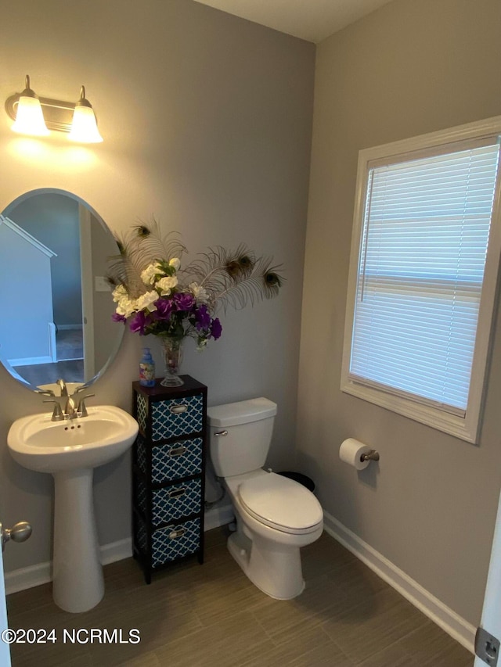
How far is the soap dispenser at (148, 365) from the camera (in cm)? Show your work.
Edge pixels: (146, 348), (147, 387)
Physical span ≈ 18.6 cm
Apparent span = √((147 - 146)² + (387 - 348)²) = 39 px
Focal length ≈ 440 px
Distance = focal length · physical span / apparent span = 440 · 18.6 / 39 = 209.8 cm
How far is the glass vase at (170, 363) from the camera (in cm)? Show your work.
Edge pixels: (172, 339), (171, 387)
Physical span ≈ 23.3 cm
Apparent span = √((172 - 171)² + (387 - 339)²) = 48 px
Distance = focal length · physical span / apparent span = 440 · 23.3 / 48 = 213.6 cm
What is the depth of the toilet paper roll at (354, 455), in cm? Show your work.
Edge pixels: (357, 440), (357, 470)
Physical span ≈ 15.4 cm
Apparent span = 470 - 440 = 30 px
Distance = focal length · physical span / apparent span = 440 · 15.4 / 30 = 225.9 cm
